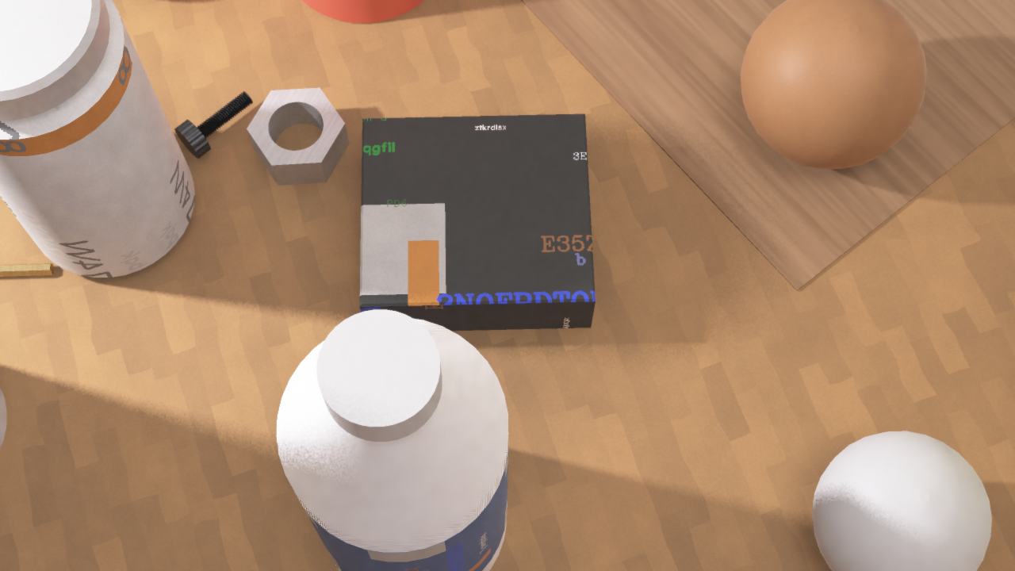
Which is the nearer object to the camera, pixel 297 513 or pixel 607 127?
pixel 297 513

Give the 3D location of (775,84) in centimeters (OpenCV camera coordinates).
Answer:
(9.5, -7.1, 49.2)

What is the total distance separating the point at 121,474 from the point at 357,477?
0.546 feet

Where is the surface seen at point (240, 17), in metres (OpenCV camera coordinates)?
(-0.108, -0.108, 0.563)

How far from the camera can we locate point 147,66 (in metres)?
0.55

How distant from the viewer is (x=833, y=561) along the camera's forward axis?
0.45 metres

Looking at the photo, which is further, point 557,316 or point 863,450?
point 557,316

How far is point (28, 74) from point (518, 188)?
0.582ft

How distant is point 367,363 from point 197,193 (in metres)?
0.22

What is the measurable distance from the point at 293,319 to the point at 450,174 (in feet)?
0.26

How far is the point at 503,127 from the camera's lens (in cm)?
51.3

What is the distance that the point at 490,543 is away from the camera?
1.445ft

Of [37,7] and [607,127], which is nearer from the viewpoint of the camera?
[37,7]

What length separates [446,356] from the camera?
369 millimetres

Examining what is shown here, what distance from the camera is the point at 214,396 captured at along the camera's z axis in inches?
19.76

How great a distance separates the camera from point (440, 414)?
354mm

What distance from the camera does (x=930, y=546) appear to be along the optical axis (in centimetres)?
43.0

